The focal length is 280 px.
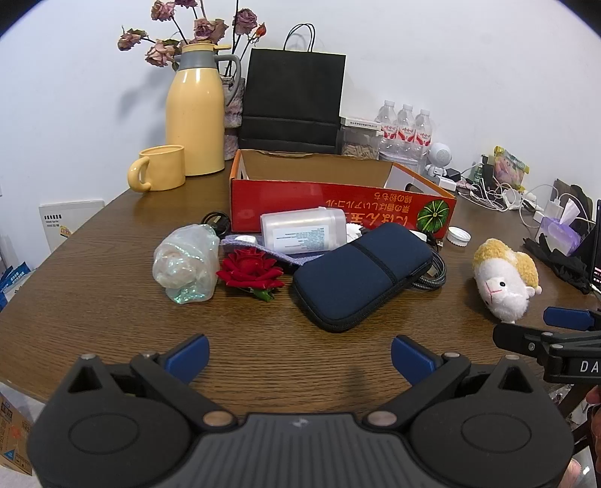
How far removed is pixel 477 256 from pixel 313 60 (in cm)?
62.1

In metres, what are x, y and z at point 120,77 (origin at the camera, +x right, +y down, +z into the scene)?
(-0.596, -0.638, 0.606)

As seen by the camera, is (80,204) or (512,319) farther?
(80,204)

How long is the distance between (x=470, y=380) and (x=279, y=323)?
16.7cm

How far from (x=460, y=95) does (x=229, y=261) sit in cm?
95.3

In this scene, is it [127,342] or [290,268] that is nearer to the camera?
[127,342]

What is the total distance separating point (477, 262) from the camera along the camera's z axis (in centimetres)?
29.1

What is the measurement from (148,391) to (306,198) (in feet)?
0.97

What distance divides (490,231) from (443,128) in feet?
1.60

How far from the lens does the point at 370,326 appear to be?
0.23 meters

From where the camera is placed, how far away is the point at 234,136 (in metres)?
0.68

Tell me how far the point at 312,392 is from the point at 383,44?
0.92 metres

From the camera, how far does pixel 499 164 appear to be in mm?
782

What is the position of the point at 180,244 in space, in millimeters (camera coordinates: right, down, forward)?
(-98, -22, 213)

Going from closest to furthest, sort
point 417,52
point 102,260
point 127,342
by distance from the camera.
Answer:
point 127,342 < point 102,260 < point 417,52

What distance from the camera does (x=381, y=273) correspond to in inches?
9.25

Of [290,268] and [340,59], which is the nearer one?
[290,268]

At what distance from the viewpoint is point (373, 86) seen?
0.69 meters

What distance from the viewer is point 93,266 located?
0.26 m

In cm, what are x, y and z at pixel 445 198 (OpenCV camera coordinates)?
(21.3, -10.8, 36.3)

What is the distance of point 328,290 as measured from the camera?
22.8cm

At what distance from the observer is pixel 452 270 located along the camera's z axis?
330 millimetres

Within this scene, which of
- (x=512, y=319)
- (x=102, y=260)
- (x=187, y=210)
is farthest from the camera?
(x=187, y=210)
